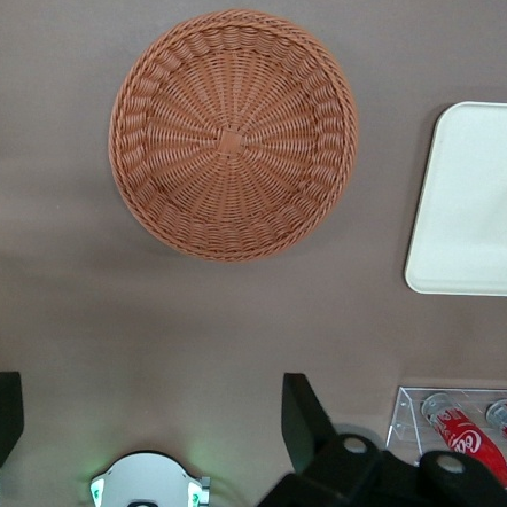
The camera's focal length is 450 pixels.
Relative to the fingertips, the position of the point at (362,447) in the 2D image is lower.
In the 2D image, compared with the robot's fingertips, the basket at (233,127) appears higher.
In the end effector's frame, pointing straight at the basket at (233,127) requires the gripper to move up.
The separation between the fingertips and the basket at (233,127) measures 44.7cm.
